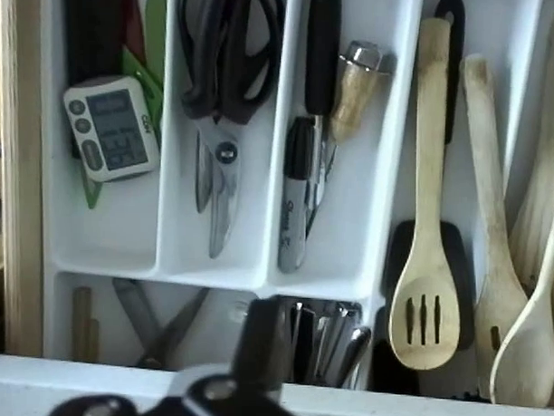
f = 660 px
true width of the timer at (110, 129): 6.3 cm
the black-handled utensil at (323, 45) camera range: 52.7 cm
